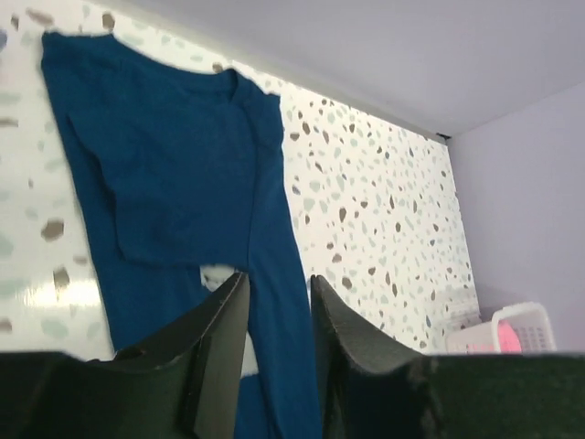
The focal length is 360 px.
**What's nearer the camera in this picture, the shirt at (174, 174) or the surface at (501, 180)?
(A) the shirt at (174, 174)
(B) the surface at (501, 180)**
A

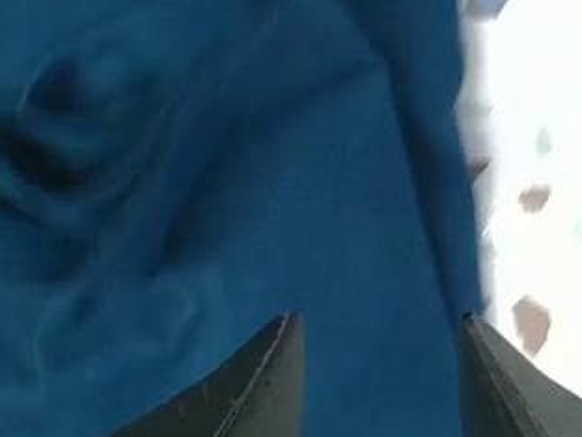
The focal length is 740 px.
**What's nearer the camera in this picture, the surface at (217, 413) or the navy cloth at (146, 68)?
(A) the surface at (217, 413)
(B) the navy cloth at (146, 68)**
A

